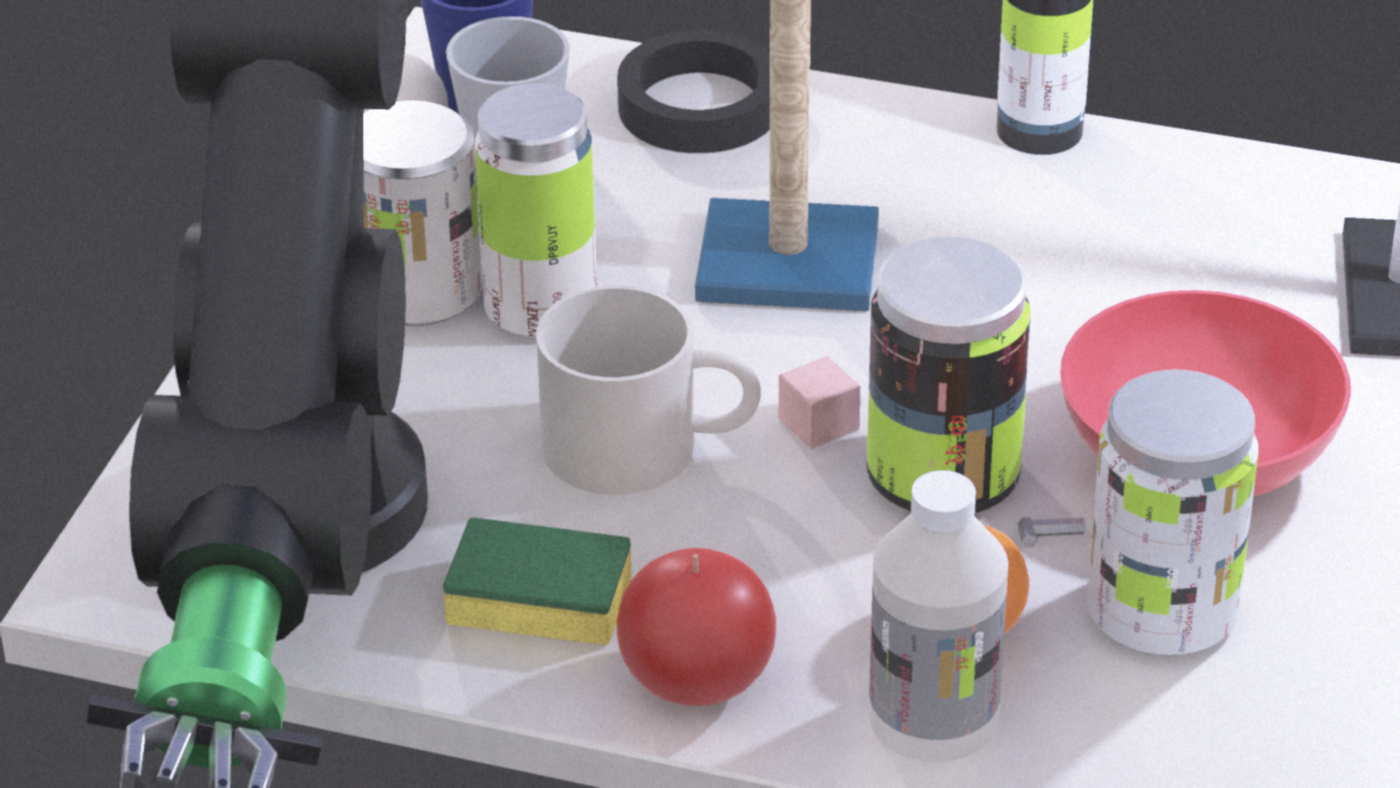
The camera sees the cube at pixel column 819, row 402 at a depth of 1.9 m.
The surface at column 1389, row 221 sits 2.1 m from the camera.
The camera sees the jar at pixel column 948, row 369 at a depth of 1.8 m.
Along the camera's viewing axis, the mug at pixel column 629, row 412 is 1.9 m out.
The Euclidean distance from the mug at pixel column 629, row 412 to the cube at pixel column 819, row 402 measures 0.1 m.
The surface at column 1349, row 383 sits 1.9 m from the camera.
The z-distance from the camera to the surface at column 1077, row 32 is 2.1 m.
